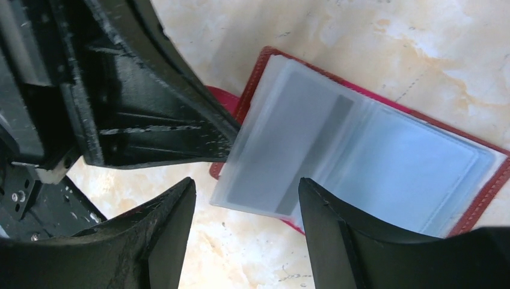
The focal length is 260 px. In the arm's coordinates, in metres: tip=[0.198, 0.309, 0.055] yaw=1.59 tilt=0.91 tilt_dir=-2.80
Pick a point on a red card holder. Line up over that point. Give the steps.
Red card holder: at (468, 220)
Spot straight below the gripper: (249, 181)
Gap right in the picture ≈ 0.118 m
Gap up in the picture ≈ -0.021 m
Picture right, in the arm's axes = (cos(yaw), sin(yaw)) = (cos(1.59), sin(1.59)) = (-0.019, 1.000)
Picture up, in the arm's axes = (-sin(yaw), cos(yaw)) = (-1.000, -0.019)
Move = gap right × picture right + gap up × picture up = 0.118 × (-0.019, 1.000) + (-0.021) × (-1.000, -0.019) = (0.019, 0.118) m
Target = tip + move = (0.198, 0.309) + (0.019, 0.118) = (0.217, 0.427) m
Length of the move = √(0.019² + 0.118²) = 0.120 m
Lined up before the move (within 0.02 m)? 0.120 ≥ 0.02, so no
